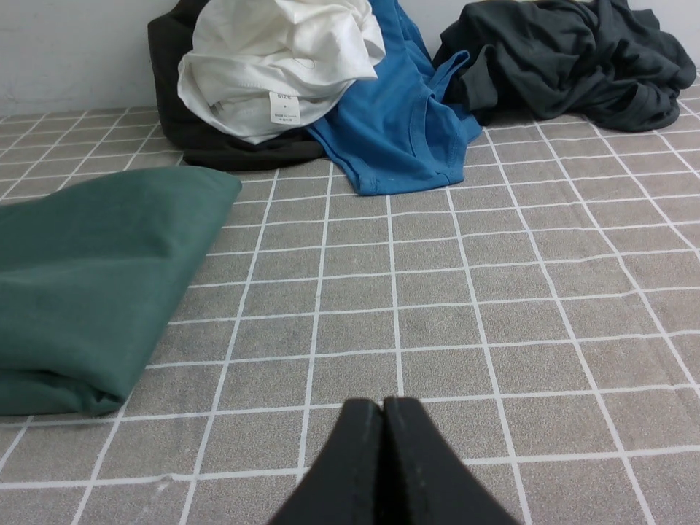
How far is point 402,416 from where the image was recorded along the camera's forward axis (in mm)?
104

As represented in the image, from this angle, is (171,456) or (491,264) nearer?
(171,456)

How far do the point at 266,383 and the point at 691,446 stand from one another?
209 mm

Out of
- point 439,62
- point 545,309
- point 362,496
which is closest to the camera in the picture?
point 362,496

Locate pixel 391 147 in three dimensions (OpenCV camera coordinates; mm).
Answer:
(35, -97, 560)

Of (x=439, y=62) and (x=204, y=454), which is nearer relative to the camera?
(x=204, y=454)

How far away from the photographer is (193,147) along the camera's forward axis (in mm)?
608

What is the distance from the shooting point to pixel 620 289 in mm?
399

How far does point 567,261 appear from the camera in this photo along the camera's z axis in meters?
0.429

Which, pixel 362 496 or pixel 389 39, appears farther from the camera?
pixel 389 39

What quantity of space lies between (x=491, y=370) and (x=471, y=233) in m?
0.144

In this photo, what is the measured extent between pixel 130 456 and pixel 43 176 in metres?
0.382

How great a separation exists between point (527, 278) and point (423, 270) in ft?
0.219

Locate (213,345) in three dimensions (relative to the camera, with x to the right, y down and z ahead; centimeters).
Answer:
(-8.0, 4.8, 38.7)

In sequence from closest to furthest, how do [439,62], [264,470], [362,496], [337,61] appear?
[362,496] → [264,470] → [337,61] → [439,62]

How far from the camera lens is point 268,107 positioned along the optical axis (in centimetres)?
57.3

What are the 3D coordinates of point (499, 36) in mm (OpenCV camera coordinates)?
(137, -208, 610)

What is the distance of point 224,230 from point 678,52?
48.2 cm

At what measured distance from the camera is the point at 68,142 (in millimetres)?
681

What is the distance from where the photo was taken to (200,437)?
0.327 m

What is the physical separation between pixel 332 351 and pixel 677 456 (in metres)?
0.180

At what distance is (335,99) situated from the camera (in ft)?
1.924

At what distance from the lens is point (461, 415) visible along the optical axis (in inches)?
12.72
